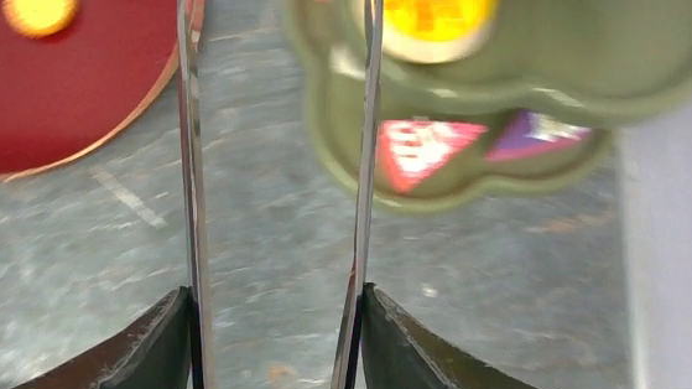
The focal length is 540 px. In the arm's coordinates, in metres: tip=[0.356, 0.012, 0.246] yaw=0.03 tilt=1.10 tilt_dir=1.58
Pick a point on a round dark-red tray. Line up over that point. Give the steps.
Round dark-red tray: at (32, 102)
Where the gripper would land: (268, 334)
Offset right in the image ≈ -0.178 m
Offset up in the image ≈ 0.171 m
Image right, in the arm's axes = (cos(yaw), sin(yaw)) = (cos(0.03), sin(0.03)) = (1.000, 0.030)
Image up, in the arm's axes = (-sin(yaw), cos(yaw)) = (-0.030, 1.000)
Move = offset right × image right + offset up × image up = -0.178 × (1.000, 0.030) + 0.171 × (-0.030, 1.000) = (-0.183, 0.166) m
New position = tip + move = (0.356, 0.012) + (-0.183, 0.166) = (0.173, 0.178) m
Distance to move = √((-0.183)² + 0.166²) = 0.247 m
Lined up already (within 0.02 m)? 0.247 ≥ 0.02, so no
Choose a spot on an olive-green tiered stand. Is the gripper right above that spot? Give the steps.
Olive-green tiered stand: at (627, 52)
Where the gripper would land: (268, 334)
Offset right in the image ≈ 0.184 m
Offset up in the image ≈ 0.137 m
Image right, in the arm's axes = (cos(yaw), sin(yaw)) = (cos(0.03), sin(0.03)) = (1.000, 0.030)
Image up, in the arm's axes = (-sin(yaw), cos(yaw)) = (-0.030, 1.000)
Move = offset right × image right + offset up × image up = 0.184 × (1.000, 0.030) + 0.137 × (-0.030, 1.000) = (0.180, 0.143) m
New position = tip + move = (0.356, 0.012) + (0.180, 0.143) = (0.536, 0.155) m
Distance to move = √(0.180² + 0.143²) = 0.230 m
Lined up (within 0.02 m)? 0.230 ≥ 0.02, so no
